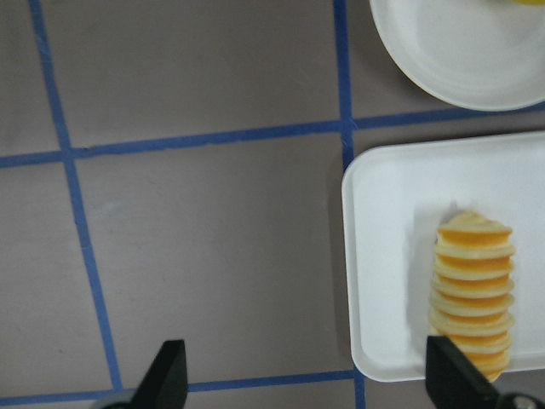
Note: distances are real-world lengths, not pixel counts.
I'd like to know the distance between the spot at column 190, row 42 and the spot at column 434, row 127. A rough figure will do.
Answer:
21 cm.
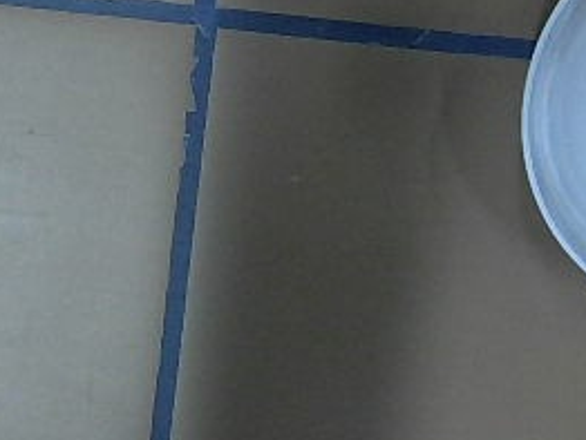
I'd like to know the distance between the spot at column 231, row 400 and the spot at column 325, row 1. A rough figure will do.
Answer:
21 cm.
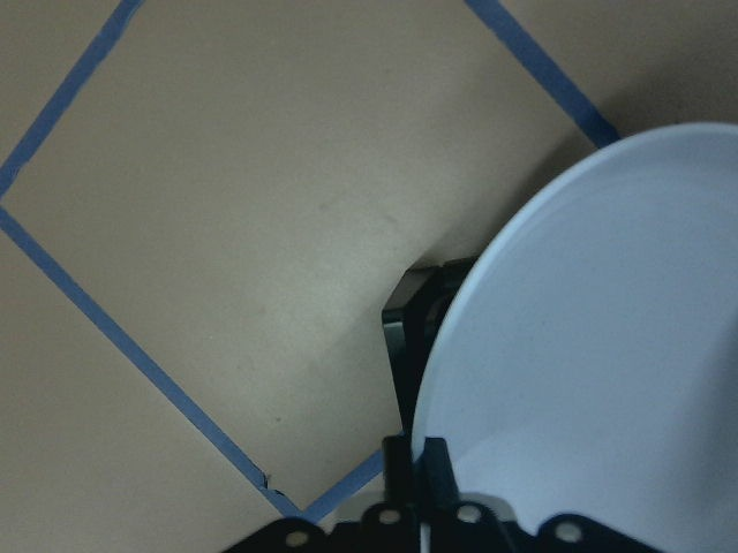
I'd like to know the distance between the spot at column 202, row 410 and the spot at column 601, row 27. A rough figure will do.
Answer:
26 cm.
